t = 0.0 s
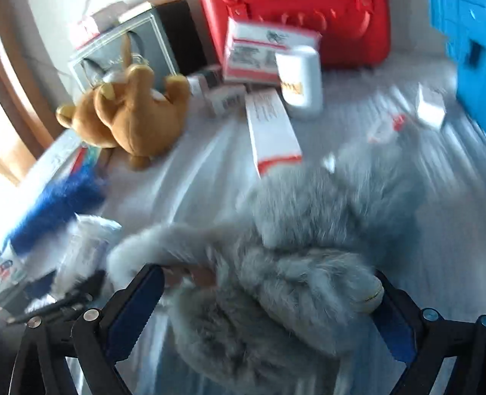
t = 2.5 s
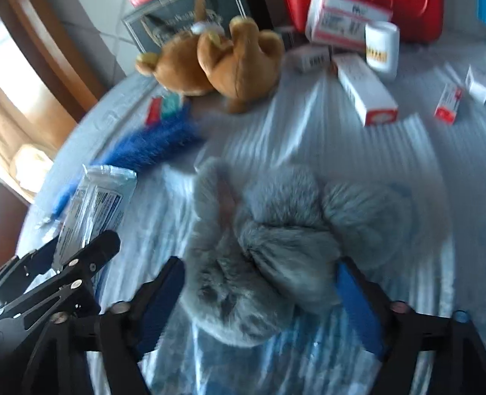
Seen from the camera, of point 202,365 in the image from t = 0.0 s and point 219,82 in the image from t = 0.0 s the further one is point 219,82 in the image from t = 0.0 s.
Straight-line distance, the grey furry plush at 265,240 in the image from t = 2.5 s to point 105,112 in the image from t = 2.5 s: 56.3 centimetres.
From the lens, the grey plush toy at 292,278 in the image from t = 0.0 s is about 8.0 centimetres away.
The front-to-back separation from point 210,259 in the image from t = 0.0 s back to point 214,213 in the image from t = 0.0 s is 9.5 centimetres.
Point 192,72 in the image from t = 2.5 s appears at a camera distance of 26.2 centimetres.
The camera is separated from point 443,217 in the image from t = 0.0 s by 12.9 centimetres.
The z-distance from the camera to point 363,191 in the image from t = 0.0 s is 8.8 centimetres.
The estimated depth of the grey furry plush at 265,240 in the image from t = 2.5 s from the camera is 12.4 centimetres.
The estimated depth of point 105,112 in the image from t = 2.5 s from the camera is 48.8 centimetres.
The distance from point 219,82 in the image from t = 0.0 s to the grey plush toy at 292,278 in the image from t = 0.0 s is 35.3 centimetres.
